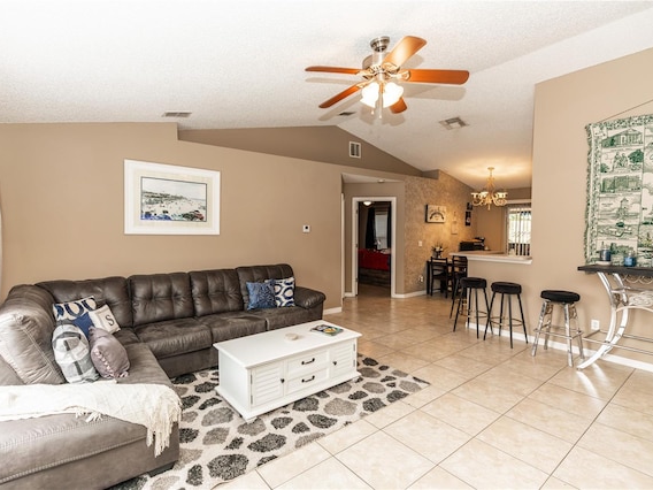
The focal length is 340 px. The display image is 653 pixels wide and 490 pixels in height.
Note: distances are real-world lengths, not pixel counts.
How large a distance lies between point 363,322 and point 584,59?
4125 mm

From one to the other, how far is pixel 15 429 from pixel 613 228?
518cm

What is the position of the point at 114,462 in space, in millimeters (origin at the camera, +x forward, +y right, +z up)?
(1812, -1160, -1189)

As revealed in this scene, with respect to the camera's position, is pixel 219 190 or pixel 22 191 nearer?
pixel 22 191

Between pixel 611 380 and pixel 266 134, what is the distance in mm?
4999

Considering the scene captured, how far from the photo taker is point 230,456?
7.04 feet

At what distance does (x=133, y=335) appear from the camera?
3.15 m

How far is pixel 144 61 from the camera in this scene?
99.0 inches

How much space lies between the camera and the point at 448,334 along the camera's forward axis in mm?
4757

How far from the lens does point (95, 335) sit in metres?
2.43

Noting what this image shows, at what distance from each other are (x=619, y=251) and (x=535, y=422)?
2.28 m

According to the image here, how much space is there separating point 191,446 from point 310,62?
3212 mm

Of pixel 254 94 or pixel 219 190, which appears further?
pixel 219 190

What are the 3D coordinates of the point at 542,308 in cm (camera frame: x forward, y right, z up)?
(407, 248, -74)

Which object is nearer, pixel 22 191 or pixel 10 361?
pixel 10 361

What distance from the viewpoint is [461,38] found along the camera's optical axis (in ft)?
9.87

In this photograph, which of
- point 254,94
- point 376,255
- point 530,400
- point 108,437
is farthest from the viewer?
point 376,255

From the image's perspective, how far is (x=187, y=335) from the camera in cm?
324

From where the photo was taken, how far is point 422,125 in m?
5.63

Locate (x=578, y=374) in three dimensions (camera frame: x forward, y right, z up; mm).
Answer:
(3466, 2469, -1269)

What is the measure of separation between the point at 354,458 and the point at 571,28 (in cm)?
399

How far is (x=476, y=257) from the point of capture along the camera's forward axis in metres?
5.09

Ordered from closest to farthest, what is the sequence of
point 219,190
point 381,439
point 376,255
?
point 381,439
point 219,190
point 376,255
